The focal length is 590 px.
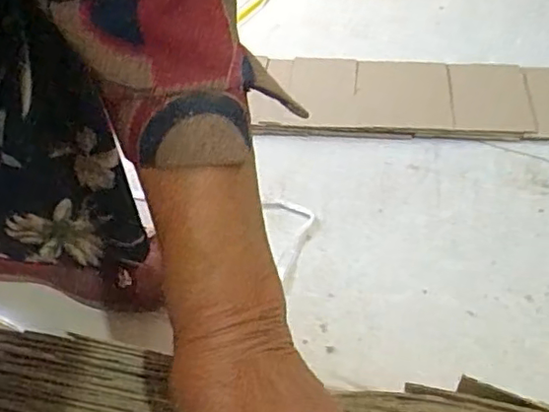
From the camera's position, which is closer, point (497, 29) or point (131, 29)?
point (131, 29)

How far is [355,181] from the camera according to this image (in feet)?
2.003

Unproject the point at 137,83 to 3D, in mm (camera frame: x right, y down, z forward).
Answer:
(-58, -52, 250)

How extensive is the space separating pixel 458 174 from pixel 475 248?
0.099 m

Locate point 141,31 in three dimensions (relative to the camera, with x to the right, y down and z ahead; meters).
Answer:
(-0.055, -0.073, 0.244)

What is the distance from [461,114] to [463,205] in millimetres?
122

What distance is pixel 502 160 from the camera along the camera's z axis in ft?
2.007

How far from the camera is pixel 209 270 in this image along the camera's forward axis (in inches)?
10.40

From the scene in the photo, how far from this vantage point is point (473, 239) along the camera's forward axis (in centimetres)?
54.5

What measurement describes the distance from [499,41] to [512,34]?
2.3 centimetres

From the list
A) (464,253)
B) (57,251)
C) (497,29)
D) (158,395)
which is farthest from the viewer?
(497,29)

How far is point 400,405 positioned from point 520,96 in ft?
1.513

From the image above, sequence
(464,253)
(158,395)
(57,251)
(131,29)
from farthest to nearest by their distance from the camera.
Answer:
(464,253), (57,251), (158,395), (131,29)

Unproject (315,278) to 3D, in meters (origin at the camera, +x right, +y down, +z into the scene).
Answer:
(0.038, 0.066, 0.532)

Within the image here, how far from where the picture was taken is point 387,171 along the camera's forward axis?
0.623 m

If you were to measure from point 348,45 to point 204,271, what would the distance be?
0.612m

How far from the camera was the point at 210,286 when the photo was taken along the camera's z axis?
0.263 m

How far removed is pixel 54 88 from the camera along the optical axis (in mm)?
348

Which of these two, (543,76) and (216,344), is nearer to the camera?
(216,344)

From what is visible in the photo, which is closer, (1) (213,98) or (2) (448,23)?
(1) (213,98)

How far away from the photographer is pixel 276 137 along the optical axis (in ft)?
2.188

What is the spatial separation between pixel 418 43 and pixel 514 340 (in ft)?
1.445

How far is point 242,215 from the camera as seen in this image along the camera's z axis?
26.8cm
